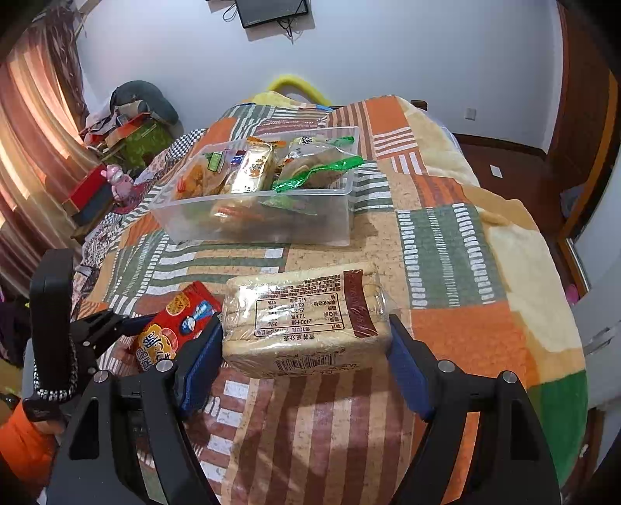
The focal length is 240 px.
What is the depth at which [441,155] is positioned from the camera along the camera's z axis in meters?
0.41

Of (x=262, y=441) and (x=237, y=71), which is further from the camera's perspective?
(x=237, y=71)

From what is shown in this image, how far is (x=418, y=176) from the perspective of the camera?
0.959 feet

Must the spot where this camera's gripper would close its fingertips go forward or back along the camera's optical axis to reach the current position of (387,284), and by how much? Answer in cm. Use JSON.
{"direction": "forward", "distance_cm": 8.1}

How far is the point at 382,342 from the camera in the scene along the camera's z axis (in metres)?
0.09

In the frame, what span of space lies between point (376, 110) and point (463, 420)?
70.7 centimetres

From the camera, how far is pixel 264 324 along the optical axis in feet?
0.31

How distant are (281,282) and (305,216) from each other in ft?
0.43

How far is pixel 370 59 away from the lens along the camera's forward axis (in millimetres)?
1048

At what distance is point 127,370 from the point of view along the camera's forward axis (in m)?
0.19

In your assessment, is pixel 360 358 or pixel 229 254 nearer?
pixel 360 358

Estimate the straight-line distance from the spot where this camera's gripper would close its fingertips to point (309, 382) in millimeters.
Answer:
61

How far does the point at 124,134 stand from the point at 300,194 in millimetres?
1674

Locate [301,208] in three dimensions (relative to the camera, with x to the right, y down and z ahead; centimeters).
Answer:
(-0.2, -4.5, 21.8)

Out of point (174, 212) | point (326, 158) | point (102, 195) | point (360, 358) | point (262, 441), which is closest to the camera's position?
point (360, 358)

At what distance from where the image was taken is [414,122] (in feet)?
1.56

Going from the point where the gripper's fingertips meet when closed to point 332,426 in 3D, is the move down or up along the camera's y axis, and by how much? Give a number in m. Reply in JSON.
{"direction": "down", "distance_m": 0.075}

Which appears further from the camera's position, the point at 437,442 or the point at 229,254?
the point at 229,254

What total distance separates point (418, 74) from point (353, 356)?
1.70 metres

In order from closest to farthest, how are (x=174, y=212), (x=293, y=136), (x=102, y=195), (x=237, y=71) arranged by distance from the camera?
(x=174, y=212)
(x=293, y=136)
(x=102, y=195)
(x=237, y=71)

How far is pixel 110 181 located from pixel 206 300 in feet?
3.70

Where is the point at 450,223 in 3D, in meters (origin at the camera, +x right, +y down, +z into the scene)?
(0.162, -0.039, 0.228)

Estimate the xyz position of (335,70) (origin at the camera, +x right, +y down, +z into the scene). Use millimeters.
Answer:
(199, -1163, 1148)

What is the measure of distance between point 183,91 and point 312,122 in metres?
1.37

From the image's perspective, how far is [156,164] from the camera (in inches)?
40.88

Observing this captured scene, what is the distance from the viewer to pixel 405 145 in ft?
1.52

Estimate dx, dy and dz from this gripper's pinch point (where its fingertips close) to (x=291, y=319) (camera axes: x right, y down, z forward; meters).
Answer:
(-0.006, -0.012, -0.036)
